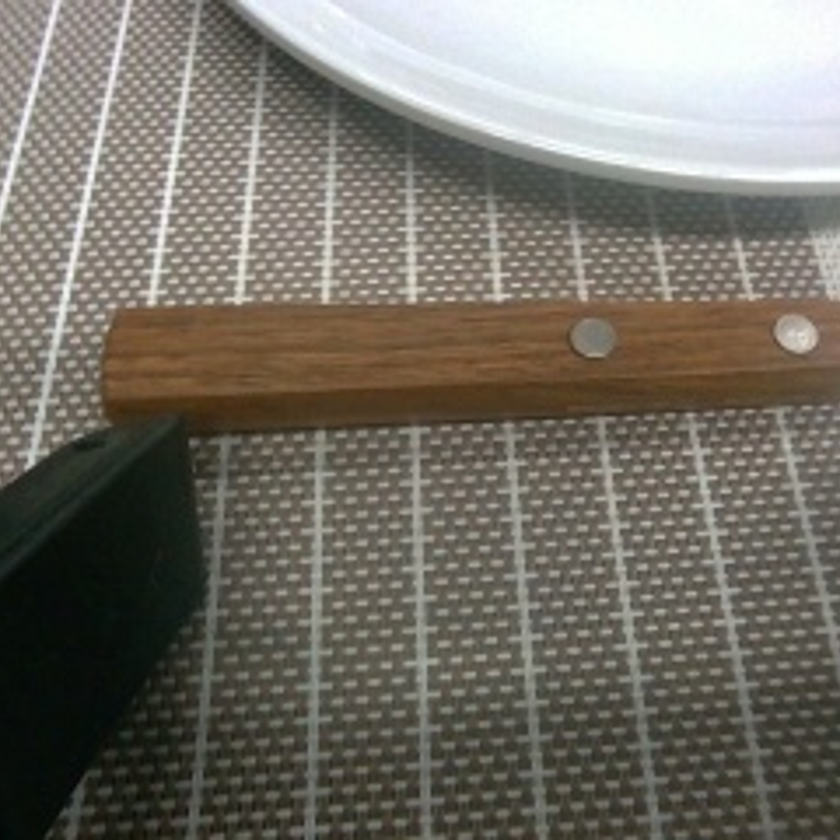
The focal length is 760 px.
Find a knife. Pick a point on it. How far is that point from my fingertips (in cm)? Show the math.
Where the fingertips would meet: at (565, 471), depth ≈ 11.4 cm
Knife: at (488, 362), depth ≈ 9.7 cm
Ahead = object depth - fingertip depth = 9.7 - 11.4 = -1.7 cm
Right of the fingertips ≈ -1.1 cm
Down from the fingertips ≈ -1.5 cm
Straight-line distance = sqrt(ahead^2 + right^2 + down^2) = sqrt((-1.7)^2 + (-1.1)^2 + (-1.5)^2) = 2.5 cm
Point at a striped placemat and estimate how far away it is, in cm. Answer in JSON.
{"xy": [460, 666], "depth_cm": 9.2}
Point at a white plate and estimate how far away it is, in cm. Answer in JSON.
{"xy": [736, 106], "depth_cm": 12.3}
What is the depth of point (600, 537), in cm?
9.9
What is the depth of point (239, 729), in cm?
8.8
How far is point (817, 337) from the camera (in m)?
0.101
